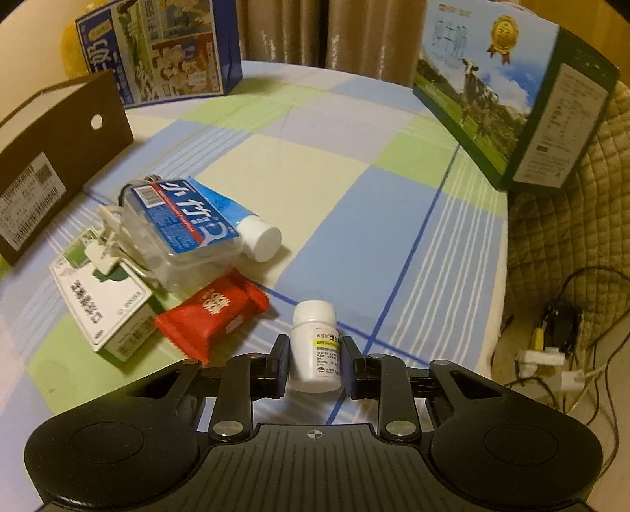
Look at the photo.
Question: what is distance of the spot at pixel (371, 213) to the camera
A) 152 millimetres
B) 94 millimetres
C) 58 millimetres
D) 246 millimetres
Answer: D

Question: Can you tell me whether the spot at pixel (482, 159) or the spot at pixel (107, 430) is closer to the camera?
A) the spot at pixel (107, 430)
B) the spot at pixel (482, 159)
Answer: A

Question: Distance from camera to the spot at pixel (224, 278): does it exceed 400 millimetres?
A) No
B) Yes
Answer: A

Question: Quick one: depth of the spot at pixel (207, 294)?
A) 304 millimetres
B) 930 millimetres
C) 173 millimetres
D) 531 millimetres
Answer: C

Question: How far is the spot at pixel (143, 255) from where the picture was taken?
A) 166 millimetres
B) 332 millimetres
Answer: A

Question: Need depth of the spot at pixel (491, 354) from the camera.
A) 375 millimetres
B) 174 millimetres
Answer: B

